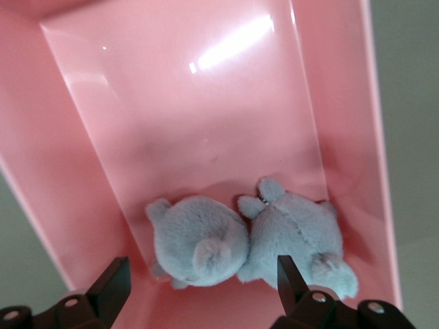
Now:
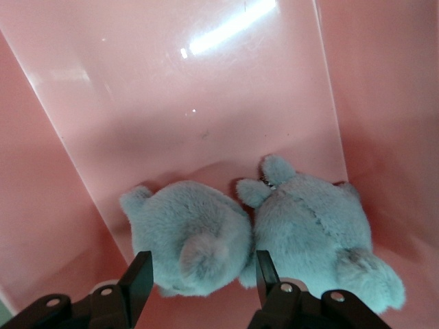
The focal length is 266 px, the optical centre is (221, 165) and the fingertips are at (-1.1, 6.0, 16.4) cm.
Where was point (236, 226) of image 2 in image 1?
[236, 233]
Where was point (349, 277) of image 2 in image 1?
[319, 273]
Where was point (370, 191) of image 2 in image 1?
[343, 209]
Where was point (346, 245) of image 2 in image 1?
[319, 250]
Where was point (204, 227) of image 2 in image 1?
[212, 232]
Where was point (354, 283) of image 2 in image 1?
[322, 278]
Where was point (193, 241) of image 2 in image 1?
[204, 243]
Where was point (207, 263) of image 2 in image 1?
[214, 259]
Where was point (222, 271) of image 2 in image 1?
[225, 266]
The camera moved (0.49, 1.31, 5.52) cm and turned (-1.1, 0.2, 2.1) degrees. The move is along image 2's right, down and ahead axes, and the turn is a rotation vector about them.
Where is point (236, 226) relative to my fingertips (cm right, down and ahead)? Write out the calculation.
Match in image 1: (236, 233)
Lens distortion: small
Without the rotation = (236, 233) rotated by (1.1, -0.2, -2.1) degrees = (237, 227)
Shift in x = 237 - 236 = 1 px, too small to triangulate
Estimated depth ~ 18.8 cm
Right of the camera = (x - centre x) * depth / focal length = (236 - 221) * 18.8 / 266 = 1.1 cm
Down from the camera = (y - centre y) * depth / focal length = (226 - 165) * 18.8 / 266 = 4.3 cm
Offset = (right, down, depth) - fingertips = (1.1, 4.3, 18.8) - (-1.1, 6.0, 16.4) = (2.2, -1.7, 2.4) cm
Between the fingers? no
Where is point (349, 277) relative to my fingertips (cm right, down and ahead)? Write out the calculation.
Match in image 1: (319, 273)
Lens distortion: small
Without the rotation = (319, 273) rotated by (1.1, -0.2, -2.1) degrees = (321, 263)
Shift in x = 321 - 349 = -28 px
Pixels from centre = 321 - 221 = 100 px
Depth = (focal length * move right - pixels from centre * move ahead) / shift = (266 * 0.49 - 100 * 5.52) / (-28) = (130.34 - 552) / (-28) = -421.66 / (-28) = 15.1 cm
Right of the camera = (x - centre x) * depth / focal length = (349 - 221) * 15.1 / 266 = 7.3 cm
Down from the camera = (y - centre y) * depth / focal length = (277 - 165) * 15.1 / 266 = 6.4 cm
Offset = (right, down, depth) - fingertips = (7.3, 6.4, 15.1) - (-1.1, 6.0, 16.4) = (8.4, 0.4, -1.3) cm
Between the fingers? no
